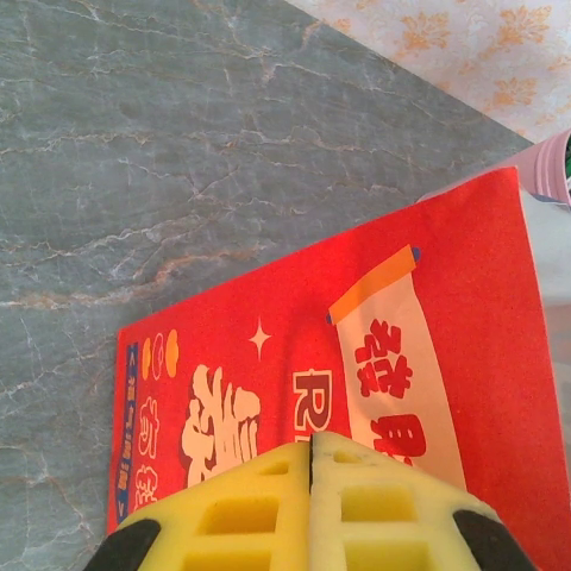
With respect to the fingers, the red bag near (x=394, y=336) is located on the right.
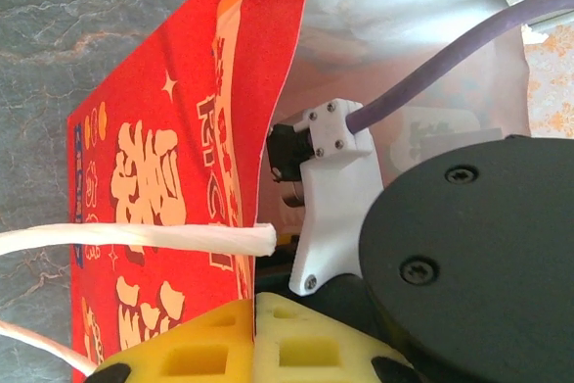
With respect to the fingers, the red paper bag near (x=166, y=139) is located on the left.
